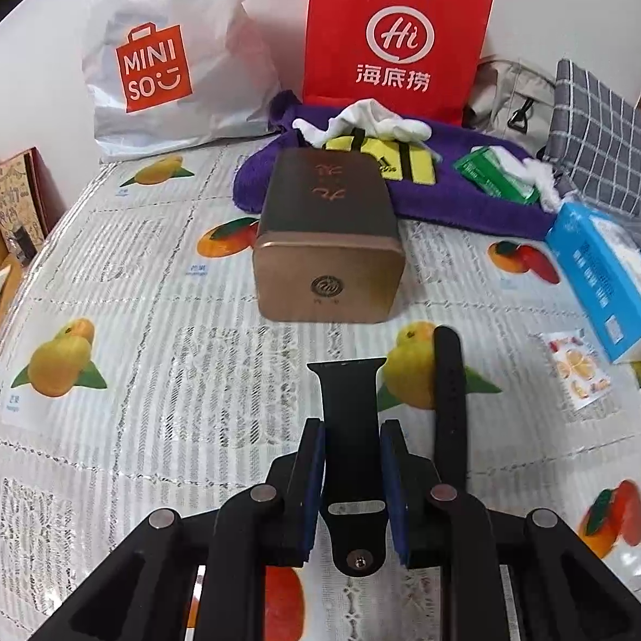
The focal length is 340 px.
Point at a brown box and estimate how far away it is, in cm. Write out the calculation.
Location: (330, 250)
Edge pixels: (256, 233), (400, 237)
Size in the image = √((400 - 256)² + (237 - 233)²) = 144 px
Actual size ≈ 7.5 cm
Depth = focal length · actual size / size in the image = 340 · 7.5 / 144 = 17.7 cm
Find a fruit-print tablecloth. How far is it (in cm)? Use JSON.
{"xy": [139, 293], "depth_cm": 20.4}
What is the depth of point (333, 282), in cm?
18.1
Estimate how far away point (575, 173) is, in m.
0.366
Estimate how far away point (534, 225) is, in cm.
28.8
